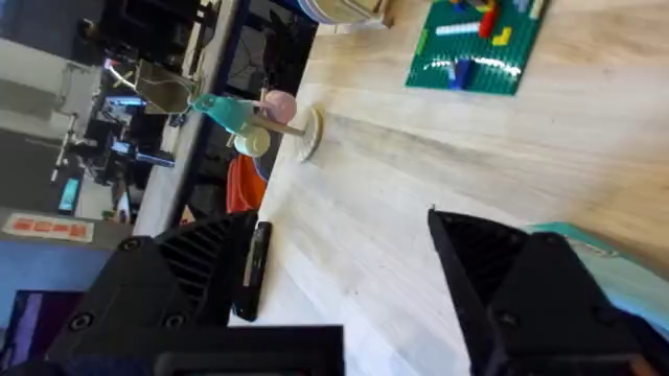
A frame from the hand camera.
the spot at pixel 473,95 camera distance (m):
0.40
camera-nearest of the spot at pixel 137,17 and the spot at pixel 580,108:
spot at pixel 580,108
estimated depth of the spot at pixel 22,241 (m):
2.56
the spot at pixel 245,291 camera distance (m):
0.70
